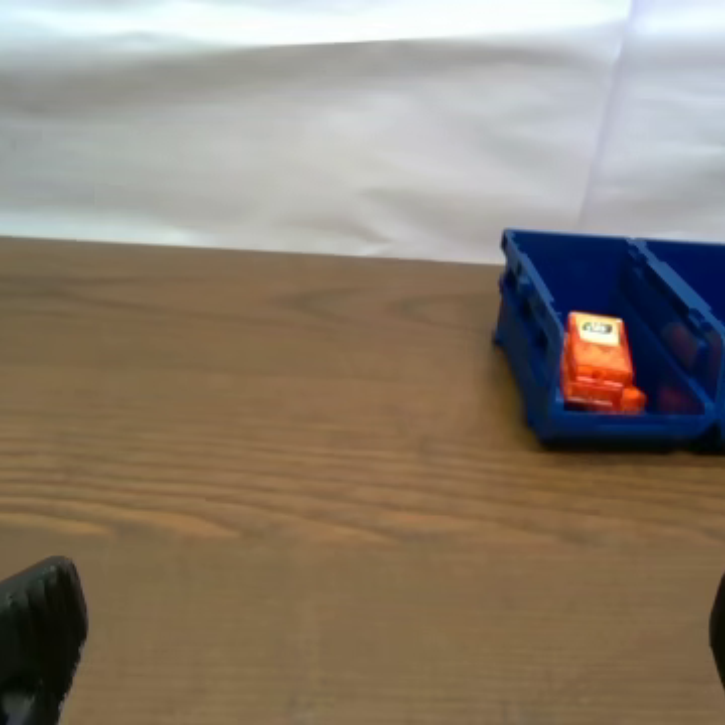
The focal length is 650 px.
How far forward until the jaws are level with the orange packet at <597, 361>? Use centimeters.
30.0 centimeters in the pointing direction.

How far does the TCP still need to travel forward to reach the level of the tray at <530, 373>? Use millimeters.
Approx. 293 millimeters.

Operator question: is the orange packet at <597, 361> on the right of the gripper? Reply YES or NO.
YES

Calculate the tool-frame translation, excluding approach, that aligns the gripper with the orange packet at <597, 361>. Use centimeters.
Move the gripper 11.2 centimeters to the right and 10.5 centimeters down.

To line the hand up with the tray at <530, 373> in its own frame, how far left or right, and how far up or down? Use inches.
To center the tray at <530, 373> on the tool axis, the gripper moves 2.8 inches to the right and 4.4 inches down.

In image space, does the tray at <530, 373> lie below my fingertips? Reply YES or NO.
NO.

